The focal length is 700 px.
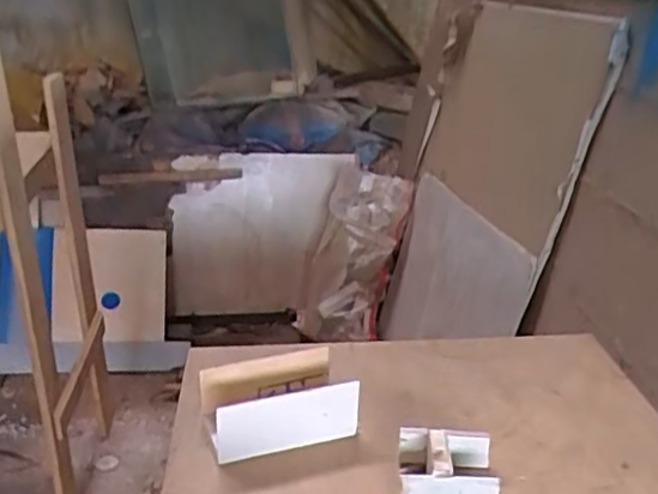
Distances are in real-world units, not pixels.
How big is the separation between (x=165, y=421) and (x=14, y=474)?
38.8 centimetres

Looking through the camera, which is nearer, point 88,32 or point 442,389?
point 442,389

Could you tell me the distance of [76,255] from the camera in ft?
6.021

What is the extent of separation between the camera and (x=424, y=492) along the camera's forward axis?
1.981 ft

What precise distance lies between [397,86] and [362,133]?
375 mm

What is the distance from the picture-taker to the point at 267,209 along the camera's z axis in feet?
7.408

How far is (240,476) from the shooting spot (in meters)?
0.666

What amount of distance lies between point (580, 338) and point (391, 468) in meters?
0.342

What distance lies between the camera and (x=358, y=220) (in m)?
2.148

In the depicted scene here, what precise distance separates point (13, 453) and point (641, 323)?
5.076ft

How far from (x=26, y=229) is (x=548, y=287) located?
1025mm

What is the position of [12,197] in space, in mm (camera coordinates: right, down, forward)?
(-562, -88, 1284)

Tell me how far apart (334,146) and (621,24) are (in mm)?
1484

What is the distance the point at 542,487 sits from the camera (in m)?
0.647

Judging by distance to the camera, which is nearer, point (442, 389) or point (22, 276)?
point (442, 389)

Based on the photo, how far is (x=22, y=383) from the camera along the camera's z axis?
2104 millimetres

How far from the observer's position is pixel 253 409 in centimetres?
66.9

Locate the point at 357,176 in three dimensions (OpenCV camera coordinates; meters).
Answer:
(0.092, -0.222, 2.241)

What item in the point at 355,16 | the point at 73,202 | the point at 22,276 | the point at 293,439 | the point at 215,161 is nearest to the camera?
the point at 293,439

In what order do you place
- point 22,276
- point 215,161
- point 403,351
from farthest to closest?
point 215,161 > point 22,276 > point 403,351

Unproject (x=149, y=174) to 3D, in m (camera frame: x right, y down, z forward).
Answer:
(-0.557, -0.225, 2.227)

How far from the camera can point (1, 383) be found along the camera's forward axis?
2037mm

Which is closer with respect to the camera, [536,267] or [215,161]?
[536,267]
